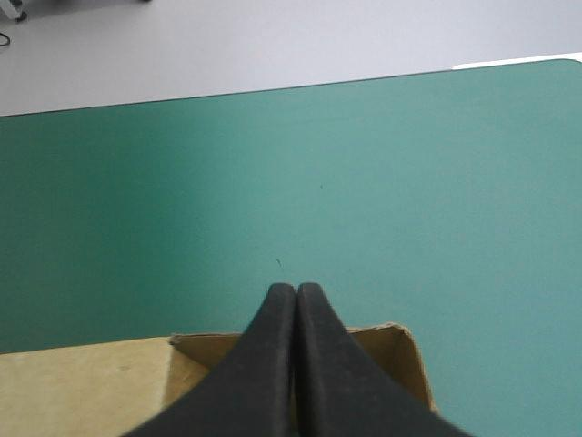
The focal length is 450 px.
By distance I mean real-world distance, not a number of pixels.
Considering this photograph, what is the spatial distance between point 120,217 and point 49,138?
5.78 inches

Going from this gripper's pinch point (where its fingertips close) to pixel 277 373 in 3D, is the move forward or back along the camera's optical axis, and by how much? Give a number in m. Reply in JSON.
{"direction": "back", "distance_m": 0.045}

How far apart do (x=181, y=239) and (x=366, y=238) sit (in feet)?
0.58

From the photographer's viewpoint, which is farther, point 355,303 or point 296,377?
point 355,303

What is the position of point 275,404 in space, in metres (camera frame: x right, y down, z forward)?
(-0.002, 0.031, 0.067)

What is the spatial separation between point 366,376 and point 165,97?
19.86 inches

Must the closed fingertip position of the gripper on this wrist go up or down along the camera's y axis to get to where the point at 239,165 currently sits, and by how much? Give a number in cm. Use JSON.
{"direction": "up", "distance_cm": 6.6}

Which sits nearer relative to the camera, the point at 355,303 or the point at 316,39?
the point at 355,303

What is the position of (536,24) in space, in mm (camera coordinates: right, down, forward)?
(300, -211, 551)

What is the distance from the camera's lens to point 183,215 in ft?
1.47

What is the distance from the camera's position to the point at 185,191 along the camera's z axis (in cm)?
46.1

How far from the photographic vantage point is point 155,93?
1.760ft

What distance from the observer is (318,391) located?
72 mm

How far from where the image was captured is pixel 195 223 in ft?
1.45

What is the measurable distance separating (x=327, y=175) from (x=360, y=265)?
0.336ft

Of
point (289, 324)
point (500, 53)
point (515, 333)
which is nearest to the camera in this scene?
point (289, 324)

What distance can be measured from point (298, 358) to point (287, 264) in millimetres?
310

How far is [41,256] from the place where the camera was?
436 mm

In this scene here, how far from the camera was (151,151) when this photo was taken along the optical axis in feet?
1.61

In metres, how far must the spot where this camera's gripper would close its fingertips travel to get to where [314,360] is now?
0.04

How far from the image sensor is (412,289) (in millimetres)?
390

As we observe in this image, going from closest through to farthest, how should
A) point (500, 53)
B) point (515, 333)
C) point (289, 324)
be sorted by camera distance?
point (289, 324), point (515, 333), point (500, 53)

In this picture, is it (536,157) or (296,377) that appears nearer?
(296,377)

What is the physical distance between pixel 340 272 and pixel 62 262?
263 mm

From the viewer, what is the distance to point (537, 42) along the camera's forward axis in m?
0.54

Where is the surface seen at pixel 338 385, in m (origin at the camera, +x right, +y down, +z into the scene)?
(0.008, 0.031, 0.073)

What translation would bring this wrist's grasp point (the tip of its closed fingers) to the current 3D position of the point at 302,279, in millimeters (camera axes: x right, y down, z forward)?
(10, 42, 280)
